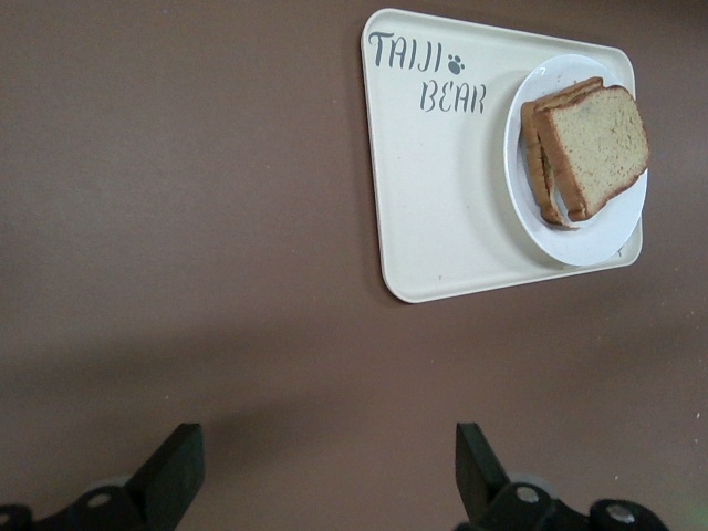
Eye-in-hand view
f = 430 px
Prompt: By how much should the gripper move forward to bring its tips level with the plate @ <595, 238>? I need it in meters.
Response: about 0.333 m

Prompt: Gripper needs to go left or right to reach the plate @ <595, 238>?
Response: right

